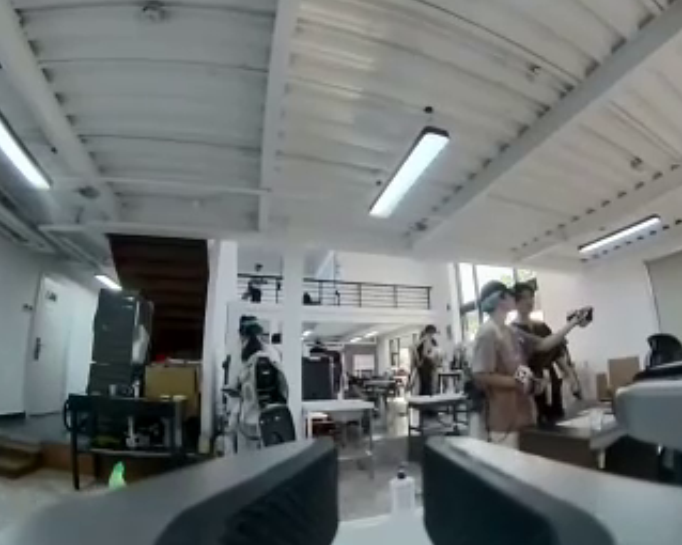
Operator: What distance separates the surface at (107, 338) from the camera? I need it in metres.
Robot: The depth is 3.165 metres.
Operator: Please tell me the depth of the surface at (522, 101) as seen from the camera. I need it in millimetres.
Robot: Roughly 1916 millimetres.
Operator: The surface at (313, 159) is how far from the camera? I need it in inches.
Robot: Close to 105.6 inches.
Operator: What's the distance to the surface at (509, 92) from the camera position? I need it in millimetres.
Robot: Around 1864 millimetres.
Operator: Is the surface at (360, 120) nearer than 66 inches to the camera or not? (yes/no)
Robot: No
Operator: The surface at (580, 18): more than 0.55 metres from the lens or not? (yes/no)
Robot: Yes
